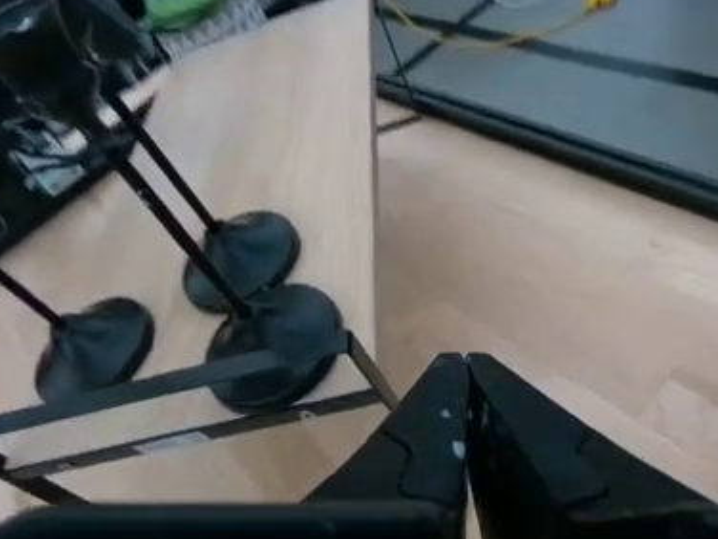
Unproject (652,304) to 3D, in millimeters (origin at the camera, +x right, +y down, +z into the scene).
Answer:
(193, 23, 394)

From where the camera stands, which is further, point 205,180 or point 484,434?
point 205,180

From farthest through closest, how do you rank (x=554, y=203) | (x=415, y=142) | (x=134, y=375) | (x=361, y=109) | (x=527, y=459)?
(x=415, y=142)
(x=554, y=203)
(x=361, y=109)
(x=134, y=375)
(x=527, y=459)

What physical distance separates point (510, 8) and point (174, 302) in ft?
7.995

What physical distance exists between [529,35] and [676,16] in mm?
499

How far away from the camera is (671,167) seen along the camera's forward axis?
443 millimetres

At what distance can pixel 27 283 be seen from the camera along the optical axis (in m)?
0.718

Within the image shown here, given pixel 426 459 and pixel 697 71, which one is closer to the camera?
pixel 426 459

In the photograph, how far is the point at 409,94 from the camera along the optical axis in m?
0.650

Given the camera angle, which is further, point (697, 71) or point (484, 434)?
point (697, 71)

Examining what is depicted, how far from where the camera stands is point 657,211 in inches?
17.37

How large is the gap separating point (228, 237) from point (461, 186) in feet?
0.883

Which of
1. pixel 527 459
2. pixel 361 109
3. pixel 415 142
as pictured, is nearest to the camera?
pixel 527 459

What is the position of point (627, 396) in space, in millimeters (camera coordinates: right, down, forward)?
(162, 77, 362)

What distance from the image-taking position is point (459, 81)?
2.221 meters

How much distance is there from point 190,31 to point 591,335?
536mm

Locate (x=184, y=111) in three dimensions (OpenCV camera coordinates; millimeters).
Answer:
(-141, -127, 510)

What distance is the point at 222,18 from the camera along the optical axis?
686 millimetres

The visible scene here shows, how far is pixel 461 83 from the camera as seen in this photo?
2206 millimetres

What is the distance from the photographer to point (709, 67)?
1.764 metres

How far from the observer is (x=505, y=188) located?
1.698ft

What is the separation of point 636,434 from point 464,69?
83.02 inches

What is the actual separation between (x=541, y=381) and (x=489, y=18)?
7.676 ft
